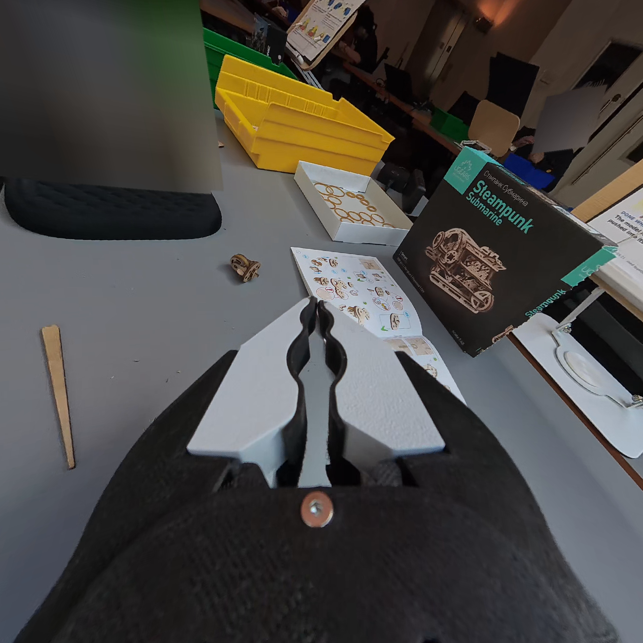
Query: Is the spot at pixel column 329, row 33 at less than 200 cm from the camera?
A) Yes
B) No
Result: A) Yes
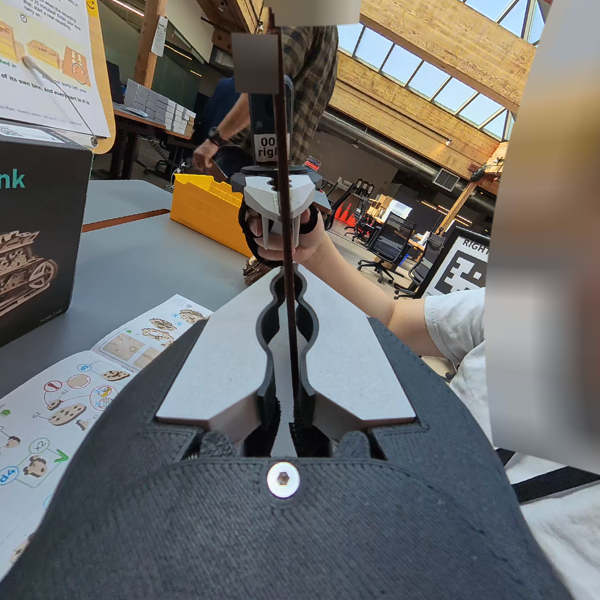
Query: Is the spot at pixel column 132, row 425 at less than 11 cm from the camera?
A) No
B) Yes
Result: B) Yes
